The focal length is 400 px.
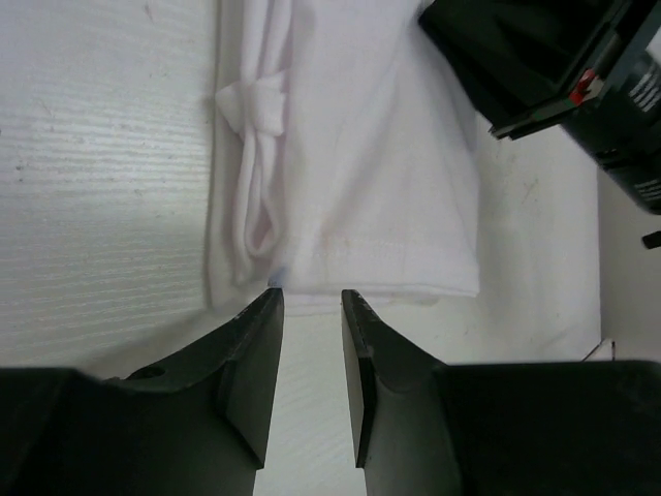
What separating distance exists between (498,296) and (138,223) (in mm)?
303

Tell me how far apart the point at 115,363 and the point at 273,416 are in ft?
0.244

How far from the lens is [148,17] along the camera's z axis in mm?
136

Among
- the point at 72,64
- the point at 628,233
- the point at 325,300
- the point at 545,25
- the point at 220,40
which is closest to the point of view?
the point at 72,64

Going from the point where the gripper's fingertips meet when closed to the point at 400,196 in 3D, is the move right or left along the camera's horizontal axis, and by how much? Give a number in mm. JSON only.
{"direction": "right", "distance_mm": 42}

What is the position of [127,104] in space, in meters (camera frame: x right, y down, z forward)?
(-0.064, -0.049, 0.132)

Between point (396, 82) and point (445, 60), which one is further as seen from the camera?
point (445, 60)

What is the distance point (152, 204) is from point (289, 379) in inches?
3.80

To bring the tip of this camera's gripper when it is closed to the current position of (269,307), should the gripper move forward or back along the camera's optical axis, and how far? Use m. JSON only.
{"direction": "back", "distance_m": 0.028}

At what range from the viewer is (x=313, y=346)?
0.192 meters

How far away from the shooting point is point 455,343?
0.292 metres

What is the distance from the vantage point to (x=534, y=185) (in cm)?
40.9

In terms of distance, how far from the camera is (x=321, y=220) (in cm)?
16.1

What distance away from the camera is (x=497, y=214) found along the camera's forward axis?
34.3cm

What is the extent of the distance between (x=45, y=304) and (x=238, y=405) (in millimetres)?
77

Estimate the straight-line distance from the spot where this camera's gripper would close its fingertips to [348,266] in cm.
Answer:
3.0

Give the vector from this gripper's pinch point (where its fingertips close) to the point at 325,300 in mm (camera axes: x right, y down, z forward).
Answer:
(6, 5, 35)

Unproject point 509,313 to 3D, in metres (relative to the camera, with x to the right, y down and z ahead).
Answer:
(0.170, 0.054, 0.365)

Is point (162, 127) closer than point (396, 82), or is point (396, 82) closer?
point (162, 127)

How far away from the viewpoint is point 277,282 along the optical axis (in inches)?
5.95

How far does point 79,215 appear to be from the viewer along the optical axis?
122 mm

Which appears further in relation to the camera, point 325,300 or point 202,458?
point 325,300

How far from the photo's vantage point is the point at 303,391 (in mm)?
188

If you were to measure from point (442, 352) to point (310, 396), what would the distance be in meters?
0.125

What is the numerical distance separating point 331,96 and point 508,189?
10.11 inches

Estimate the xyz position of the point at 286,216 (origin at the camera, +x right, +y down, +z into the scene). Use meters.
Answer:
(-0.013, -0.014, 0.150)

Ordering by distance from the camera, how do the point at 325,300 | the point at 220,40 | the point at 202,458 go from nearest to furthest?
the point at 202,458, the point at 220,40, the point at 325,300
